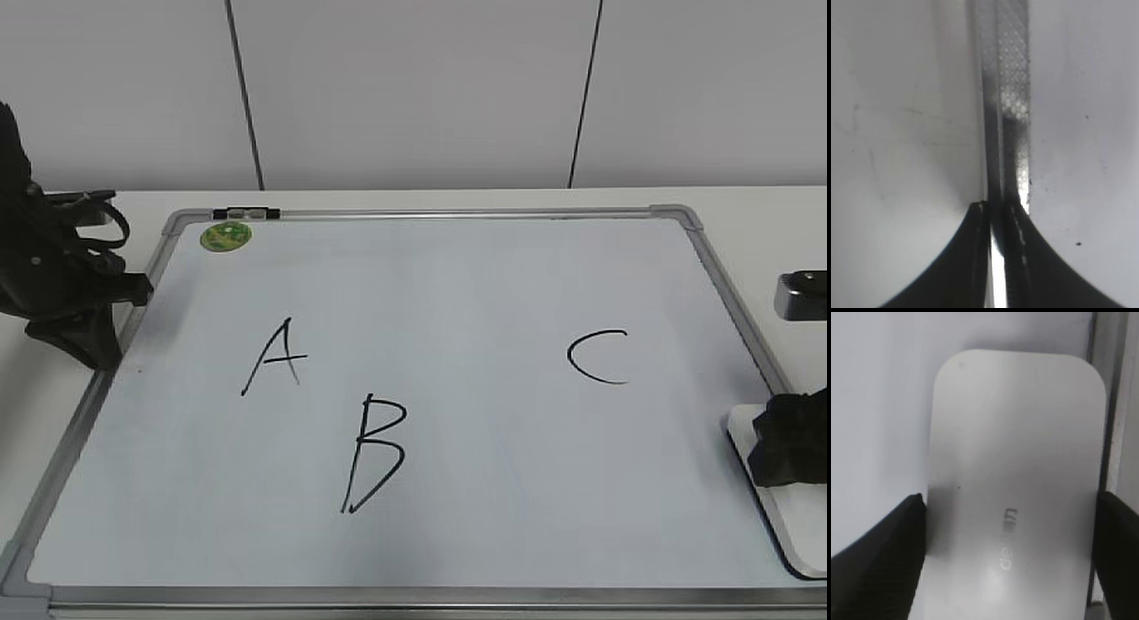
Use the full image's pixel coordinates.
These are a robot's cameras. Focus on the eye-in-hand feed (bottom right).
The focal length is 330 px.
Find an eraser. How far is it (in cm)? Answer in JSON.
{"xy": [1017, 492], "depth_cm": 11.3}
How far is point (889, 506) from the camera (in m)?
0.167
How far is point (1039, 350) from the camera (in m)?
0.152
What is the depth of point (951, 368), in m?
0.113
